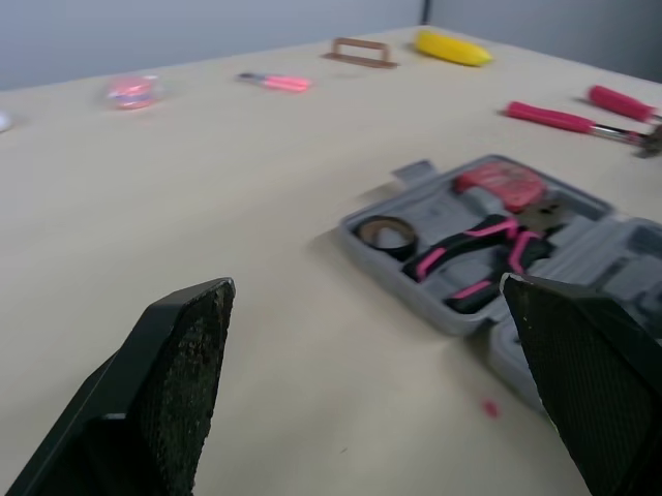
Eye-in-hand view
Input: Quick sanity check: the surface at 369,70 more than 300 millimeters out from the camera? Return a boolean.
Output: True
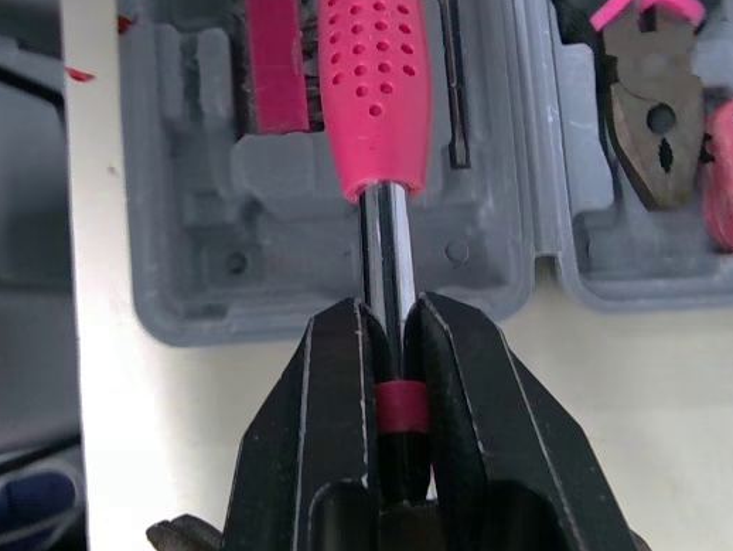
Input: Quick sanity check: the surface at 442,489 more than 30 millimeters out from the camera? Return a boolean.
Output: True
